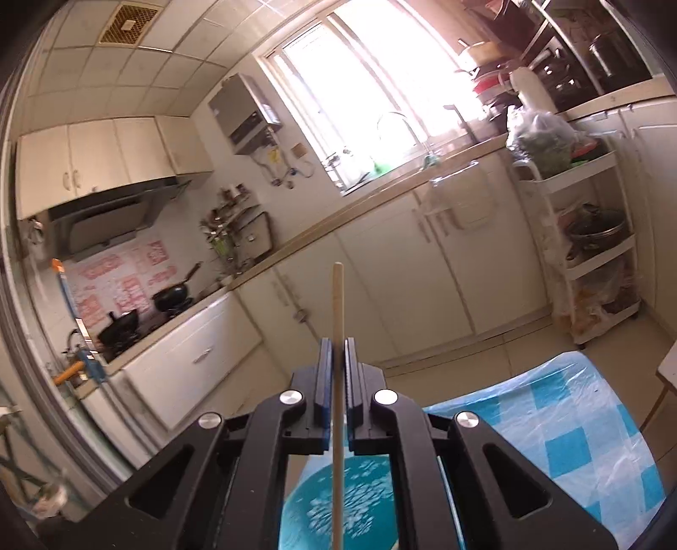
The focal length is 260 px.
**Estimate depth: the spot at pixel <160, 314>.
A) 4.99 m
B) 9.36 m
C) 1.42 m
D) 2.66 m**
C

**What distance separates the spot at pixel <227, 458> from the camera?
A) 0.03 m
B) 0.06 m**
B

**Say the depth of the spot at pixel <169, 128>.
A) 1.43 m
B) 2.66 m**
A

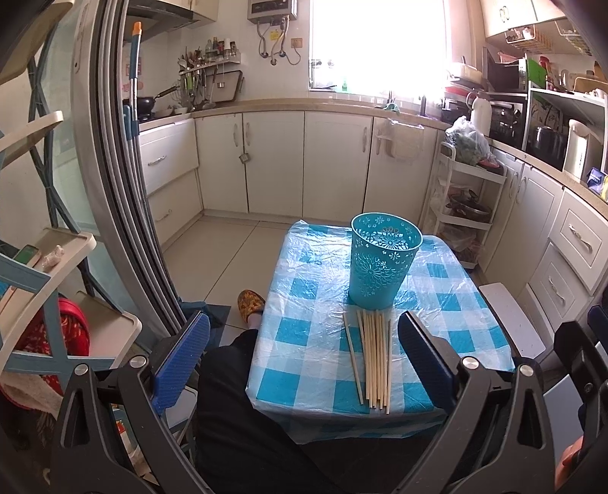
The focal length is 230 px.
**Estimate depth: the spot at pixel <248, 102>.
A) 2.66 m
B) 4.62 m
C) 0.88 m
D) 1.53 m**
D

**What distance separates the spot at pixel <281, 62> from the camera?
A) 0.77 m
B) 2.39 m
C) 1.36 m
D) 4.21 m**
C

**Say the depth of the spot at pixel <249, 176>.
A) 1.39 m
B) 0.63 m
C) 0.13 m
D) 0.29 m**
A

